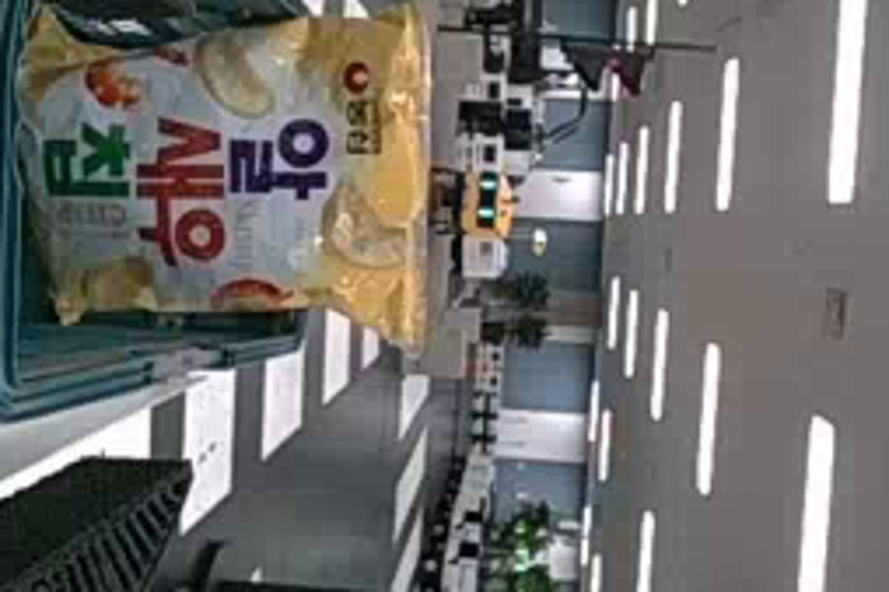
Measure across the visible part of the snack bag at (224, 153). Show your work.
True size ≈ 15.1 cm
Edge pixels: (224, 33), (224, 310)
Apparent size = 310 − 33 = 277 px
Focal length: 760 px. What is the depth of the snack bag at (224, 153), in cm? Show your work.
Distance from the camera = focal length × true size ÷ apparent size = 760 × 15.1 ÷ 277 = 41.4 cm
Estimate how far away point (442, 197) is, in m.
7.157
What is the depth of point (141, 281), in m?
0.418
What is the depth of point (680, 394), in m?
7.532
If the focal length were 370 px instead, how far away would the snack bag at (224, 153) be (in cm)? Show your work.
Distance from the camera = focal length × true size ÷ apparent size = 370 × 15.1 ÷ 277 = 20.2 cm
